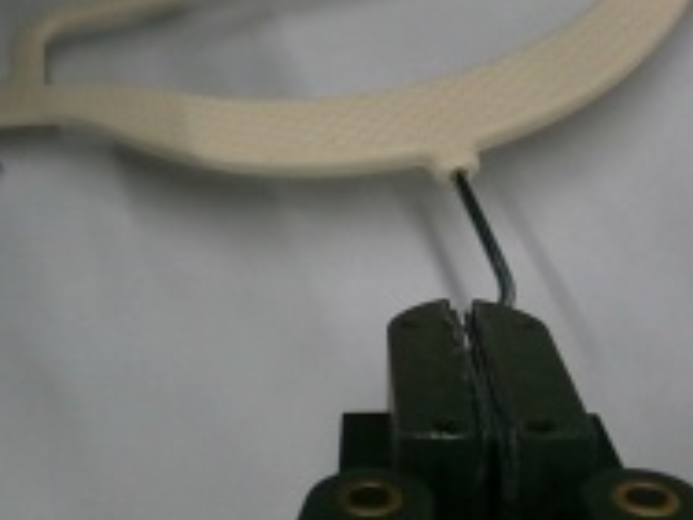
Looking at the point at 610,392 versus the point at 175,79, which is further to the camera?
the point at 175,79

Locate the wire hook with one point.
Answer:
(495, 256)

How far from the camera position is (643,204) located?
0.15 m

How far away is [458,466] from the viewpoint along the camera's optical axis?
0.07 m

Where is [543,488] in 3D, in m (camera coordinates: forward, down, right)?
(0.073, 0.021, 0.018)

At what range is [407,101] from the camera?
0.506ft

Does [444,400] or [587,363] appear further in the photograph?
[587,363]

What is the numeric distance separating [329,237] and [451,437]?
0.278 ft

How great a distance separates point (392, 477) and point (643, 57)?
121 millimetres

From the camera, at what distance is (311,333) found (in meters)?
0.14

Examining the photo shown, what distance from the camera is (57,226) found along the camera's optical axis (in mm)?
164

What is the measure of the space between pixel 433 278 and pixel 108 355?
61mm

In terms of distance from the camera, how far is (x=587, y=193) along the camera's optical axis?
0.15m

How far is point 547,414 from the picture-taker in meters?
0.08

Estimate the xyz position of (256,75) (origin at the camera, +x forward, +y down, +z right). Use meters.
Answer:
(0.179, -0.040, -0.019)

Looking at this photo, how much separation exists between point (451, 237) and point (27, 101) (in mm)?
93

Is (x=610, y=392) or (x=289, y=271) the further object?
(x=289, y=271)

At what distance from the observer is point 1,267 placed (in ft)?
0.53
